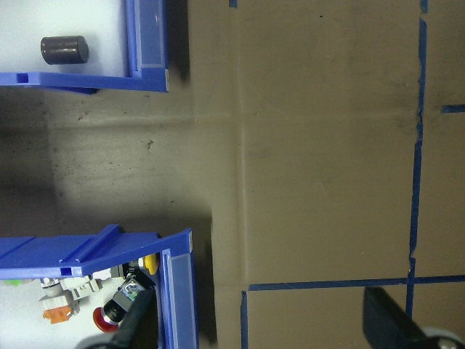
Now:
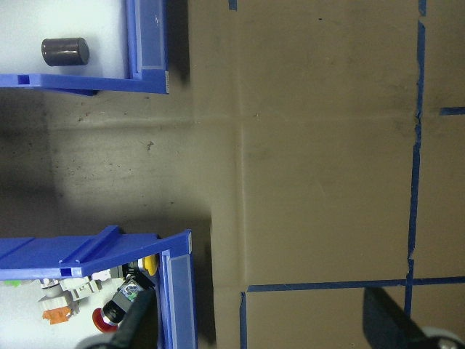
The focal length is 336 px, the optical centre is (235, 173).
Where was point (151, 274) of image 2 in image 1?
[151, 273]
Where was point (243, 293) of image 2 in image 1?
[243, 292]
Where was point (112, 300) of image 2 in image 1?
[112, 299]
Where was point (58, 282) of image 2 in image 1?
[58, 281]
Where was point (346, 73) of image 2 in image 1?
[347, 70]
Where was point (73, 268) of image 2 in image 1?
[73, 267]
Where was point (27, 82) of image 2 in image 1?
[26, 80]
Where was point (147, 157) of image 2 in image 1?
[147, 156]
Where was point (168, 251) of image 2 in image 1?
[168, 250]
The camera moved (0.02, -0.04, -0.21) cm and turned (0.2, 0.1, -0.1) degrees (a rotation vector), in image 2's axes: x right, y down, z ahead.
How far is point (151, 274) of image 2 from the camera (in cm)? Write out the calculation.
Same point in image 1: (151, 273)
Lens distortion: small
With the camera's turn undone = (151, 273) rotated by (-0.2, -0.1, 0.1) degrees = (150, 274)
Shift in x = 150 - 151 = -1 px, too small to triangulate
Depth by eye ~ 42.6 cm
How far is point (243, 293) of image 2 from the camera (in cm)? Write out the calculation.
Same point in image 1: (243, 292)
Lens distortion: small
With the camera's turn undone = (243, 292) rotated by (-0.2, -0.1, 0.1) degrees = (242, 293)
Shift in x = 242 - 243 = -1 px, too small to triangulate
Depth by eye ~ 47.6 cm
